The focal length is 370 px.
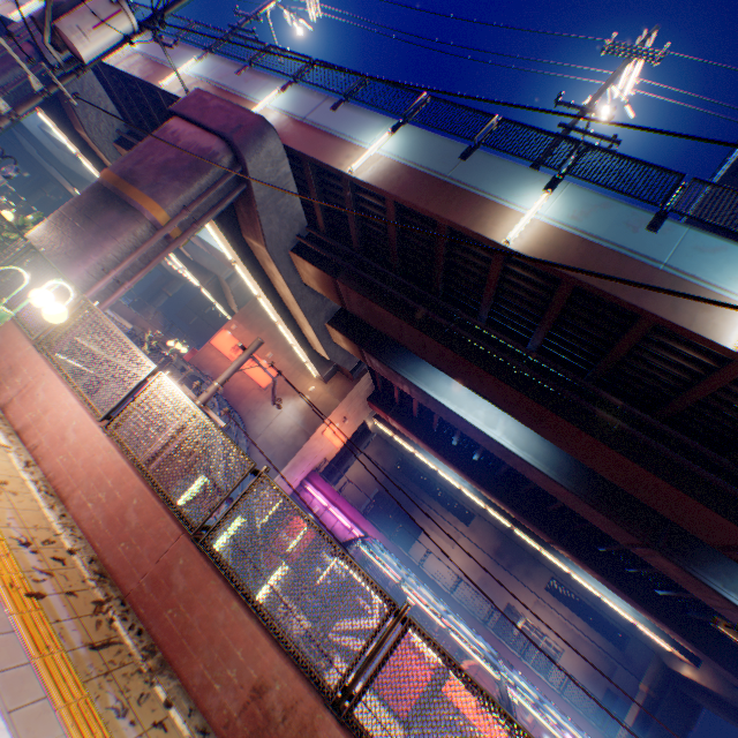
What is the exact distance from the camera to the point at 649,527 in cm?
1349

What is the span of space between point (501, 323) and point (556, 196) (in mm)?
3834

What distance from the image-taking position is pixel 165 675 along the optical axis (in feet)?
13.6

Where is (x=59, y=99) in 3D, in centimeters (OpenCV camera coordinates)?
(-1542, -1341, 1838)

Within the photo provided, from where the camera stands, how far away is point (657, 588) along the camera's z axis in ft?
70.2

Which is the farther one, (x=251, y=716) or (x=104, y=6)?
(x=104, y=6)

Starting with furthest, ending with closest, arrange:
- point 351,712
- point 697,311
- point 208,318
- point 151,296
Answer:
point 208,318, point 151,296, point 697,311, point 351,712

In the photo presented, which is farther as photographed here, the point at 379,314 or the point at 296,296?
the point at 296,296

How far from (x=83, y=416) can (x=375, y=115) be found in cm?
1153

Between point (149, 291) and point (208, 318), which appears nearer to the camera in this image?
point (149, 291)

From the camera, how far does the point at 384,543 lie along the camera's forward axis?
25.5m

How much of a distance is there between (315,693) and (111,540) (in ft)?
10.8

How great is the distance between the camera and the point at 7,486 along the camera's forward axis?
486 centimetres

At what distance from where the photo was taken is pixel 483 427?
15.9 m

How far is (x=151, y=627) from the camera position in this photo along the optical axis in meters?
4.47

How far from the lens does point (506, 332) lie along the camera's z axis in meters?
11.6

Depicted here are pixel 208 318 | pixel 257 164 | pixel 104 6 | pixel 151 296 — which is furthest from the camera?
pixel 208 318

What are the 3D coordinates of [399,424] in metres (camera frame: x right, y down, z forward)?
(2.33, 4.27, 28.16)

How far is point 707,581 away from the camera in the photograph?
12.6 metres

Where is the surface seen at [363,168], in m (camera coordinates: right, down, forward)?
(-0.15, -5.85, 10.78)

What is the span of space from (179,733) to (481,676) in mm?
24615

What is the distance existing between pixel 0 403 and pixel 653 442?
13.9 meters

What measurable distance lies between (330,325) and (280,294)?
3.11 m
